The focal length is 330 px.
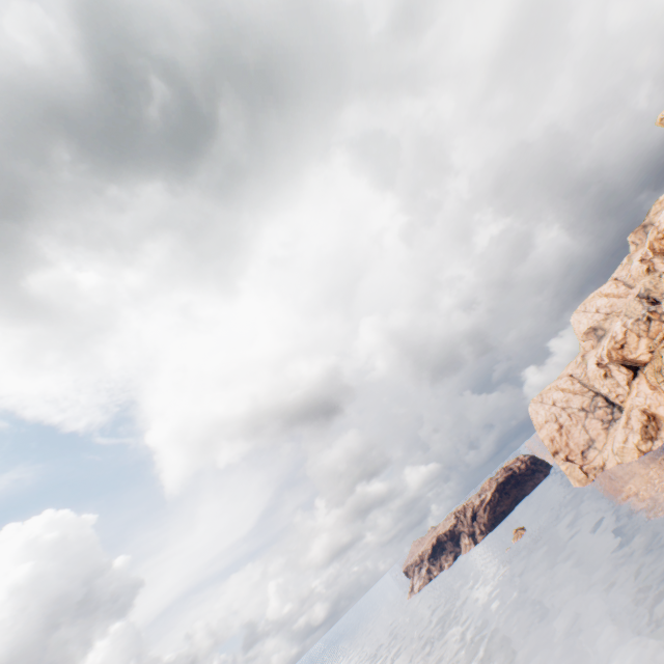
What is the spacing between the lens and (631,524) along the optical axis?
6700cm

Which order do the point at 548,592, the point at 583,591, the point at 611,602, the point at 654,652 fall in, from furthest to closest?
the point at 548,592
the point at 583,591
the point at 611,602
the point at 654,652

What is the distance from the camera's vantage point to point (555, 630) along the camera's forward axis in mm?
58281

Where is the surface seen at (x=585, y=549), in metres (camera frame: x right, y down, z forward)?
(55.92, 47.91, 73.19)

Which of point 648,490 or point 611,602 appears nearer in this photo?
point 611,602

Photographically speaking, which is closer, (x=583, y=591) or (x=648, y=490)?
(x=583, y=591)

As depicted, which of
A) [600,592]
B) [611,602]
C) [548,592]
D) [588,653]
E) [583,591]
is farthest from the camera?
[548,592]

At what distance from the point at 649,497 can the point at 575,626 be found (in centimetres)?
3349

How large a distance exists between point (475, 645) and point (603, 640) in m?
40.1

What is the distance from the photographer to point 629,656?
42.4 metres

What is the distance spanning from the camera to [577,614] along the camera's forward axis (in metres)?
57.1

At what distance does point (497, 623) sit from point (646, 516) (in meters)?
40.9

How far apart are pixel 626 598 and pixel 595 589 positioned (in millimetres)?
8968

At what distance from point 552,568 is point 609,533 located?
1628 cm

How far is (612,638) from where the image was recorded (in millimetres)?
46812

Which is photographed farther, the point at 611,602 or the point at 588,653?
the point at 611,602

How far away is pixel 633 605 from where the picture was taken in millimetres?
48875

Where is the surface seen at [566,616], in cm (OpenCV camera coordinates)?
(4167, 5050, 5888)

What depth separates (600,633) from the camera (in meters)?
49.4

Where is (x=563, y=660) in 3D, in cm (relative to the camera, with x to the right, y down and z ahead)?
(3547, 5023, 5078)

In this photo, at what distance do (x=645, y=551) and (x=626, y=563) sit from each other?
3993 mm

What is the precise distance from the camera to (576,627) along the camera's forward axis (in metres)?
54.7

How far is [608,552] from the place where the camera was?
65125 millimetres
